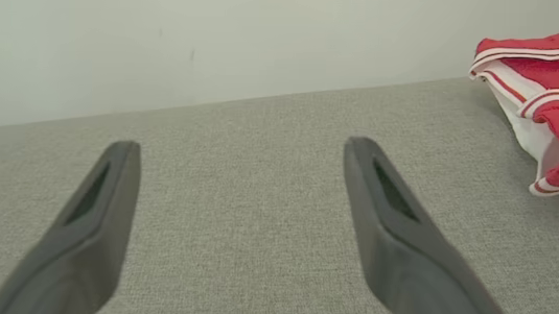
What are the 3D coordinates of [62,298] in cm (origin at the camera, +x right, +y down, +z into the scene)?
(-3.1, 2.0, 7.3)

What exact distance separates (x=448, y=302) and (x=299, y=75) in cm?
59.1

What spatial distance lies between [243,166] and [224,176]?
18 mm

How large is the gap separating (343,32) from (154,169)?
0.343 metres

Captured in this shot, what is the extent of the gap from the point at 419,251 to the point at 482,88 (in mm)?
408

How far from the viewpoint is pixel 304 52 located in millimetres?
640

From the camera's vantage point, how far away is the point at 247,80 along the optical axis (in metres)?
0.659

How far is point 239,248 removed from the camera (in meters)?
0.291

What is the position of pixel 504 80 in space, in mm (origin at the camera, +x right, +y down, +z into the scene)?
(159, -55, 371)

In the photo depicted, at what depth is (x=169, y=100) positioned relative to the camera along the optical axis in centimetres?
67.4

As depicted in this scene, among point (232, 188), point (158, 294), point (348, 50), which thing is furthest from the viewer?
point (348, 50)

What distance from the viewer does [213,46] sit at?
0.639 meters

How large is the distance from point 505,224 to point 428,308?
238mm

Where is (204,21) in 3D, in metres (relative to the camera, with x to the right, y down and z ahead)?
(-0.093, -0.168, 0.625)

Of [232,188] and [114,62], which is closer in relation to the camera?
[232,188]

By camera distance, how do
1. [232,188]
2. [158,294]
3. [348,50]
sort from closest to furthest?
[158,294], [232,188], [348,50]

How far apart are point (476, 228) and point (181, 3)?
0.458m

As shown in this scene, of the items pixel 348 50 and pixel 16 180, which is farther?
pixel 348 50

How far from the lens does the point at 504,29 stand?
0.622 m

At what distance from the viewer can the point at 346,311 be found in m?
0.249

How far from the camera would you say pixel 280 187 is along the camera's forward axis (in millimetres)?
338

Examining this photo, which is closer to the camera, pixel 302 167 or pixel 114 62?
pixel 302 167

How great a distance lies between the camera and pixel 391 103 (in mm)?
444
